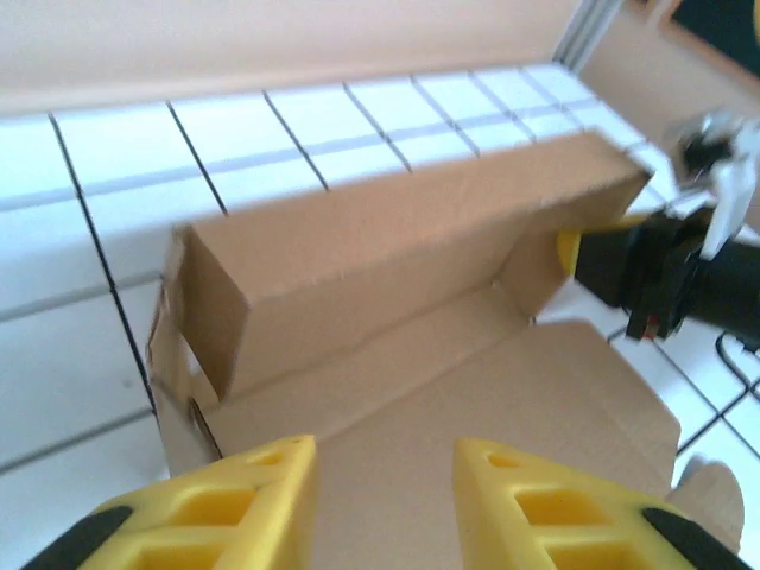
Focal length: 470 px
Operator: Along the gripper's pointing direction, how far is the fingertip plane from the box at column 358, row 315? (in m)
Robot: 0.200m
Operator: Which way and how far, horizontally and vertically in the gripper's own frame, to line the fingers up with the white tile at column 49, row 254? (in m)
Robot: 0.241m to the left; 0.056m down
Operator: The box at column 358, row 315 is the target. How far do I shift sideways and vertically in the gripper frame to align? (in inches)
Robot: 0.6in to the left; 3.2in down
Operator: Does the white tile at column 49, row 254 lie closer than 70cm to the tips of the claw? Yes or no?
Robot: Yes
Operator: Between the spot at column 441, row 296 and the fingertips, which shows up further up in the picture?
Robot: The spot at column 441, row 296
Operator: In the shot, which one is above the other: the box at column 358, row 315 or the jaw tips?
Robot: The box at column 358, row 315
